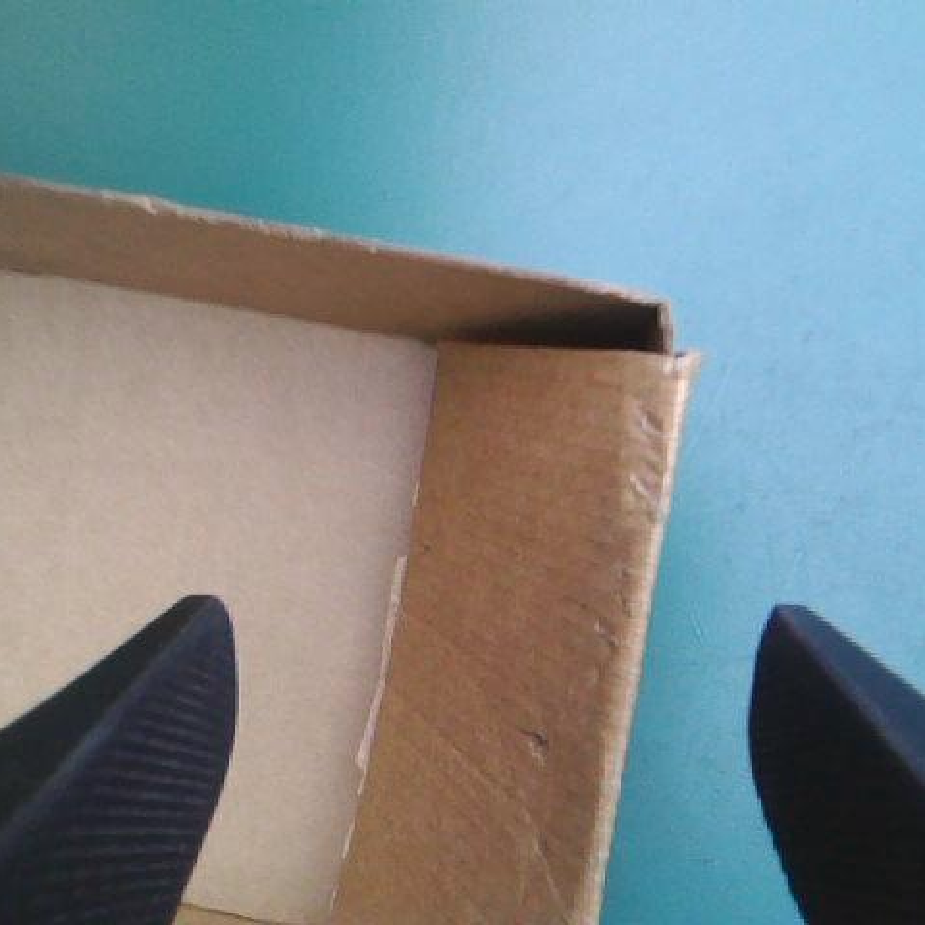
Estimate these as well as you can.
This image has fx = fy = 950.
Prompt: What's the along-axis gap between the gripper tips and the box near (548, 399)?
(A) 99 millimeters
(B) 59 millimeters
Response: (A)

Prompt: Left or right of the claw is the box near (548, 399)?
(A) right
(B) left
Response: (A)

